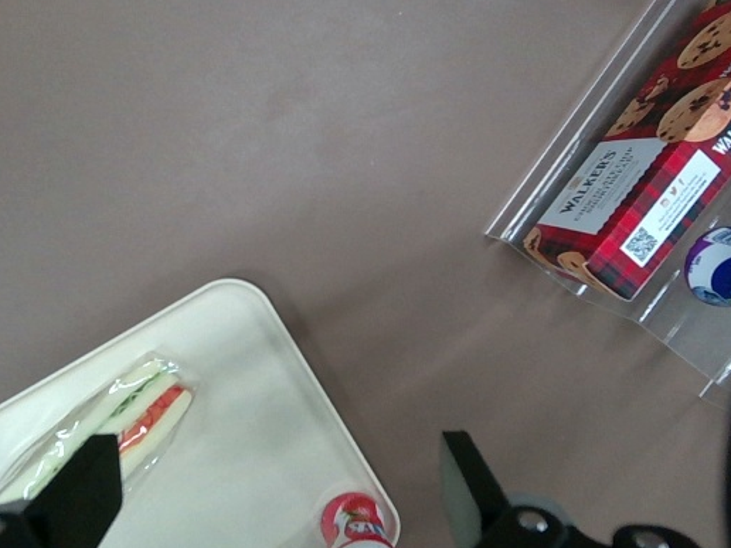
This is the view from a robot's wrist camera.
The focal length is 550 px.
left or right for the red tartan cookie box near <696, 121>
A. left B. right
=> B
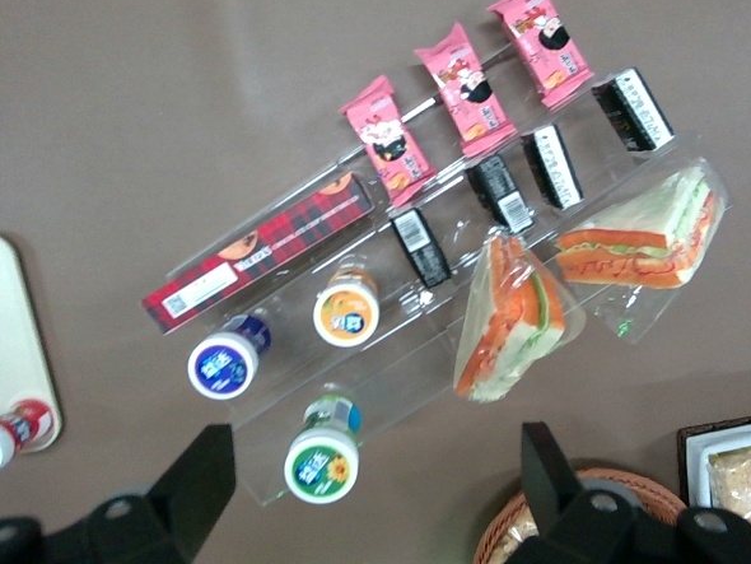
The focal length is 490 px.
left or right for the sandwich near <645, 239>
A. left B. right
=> B
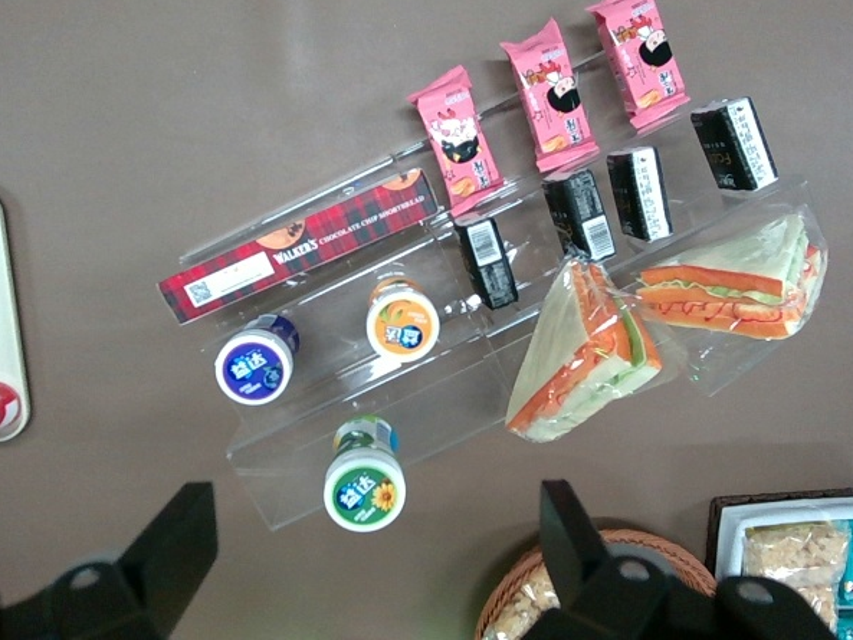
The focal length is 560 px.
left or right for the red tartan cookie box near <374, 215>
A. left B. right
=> A
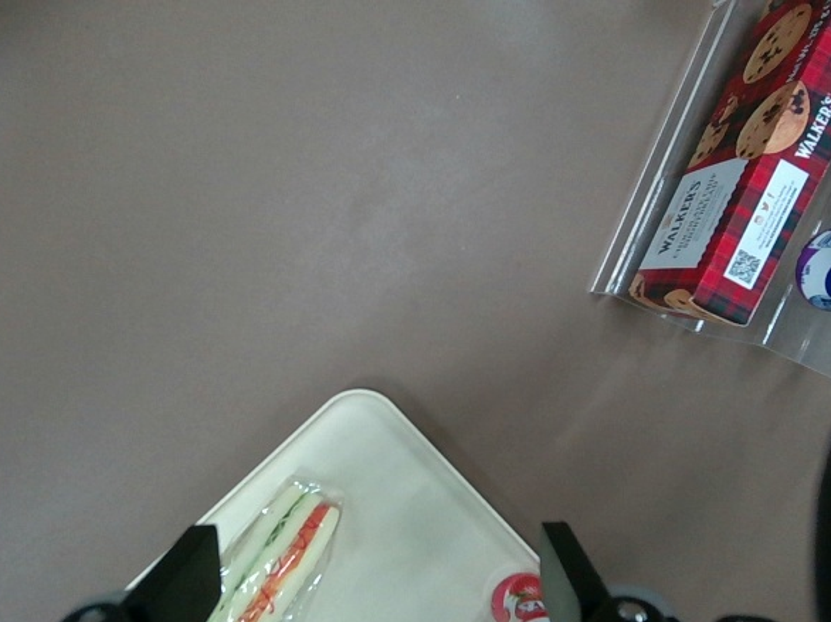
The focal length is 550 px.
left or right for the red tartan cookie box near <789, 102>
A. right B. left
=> A
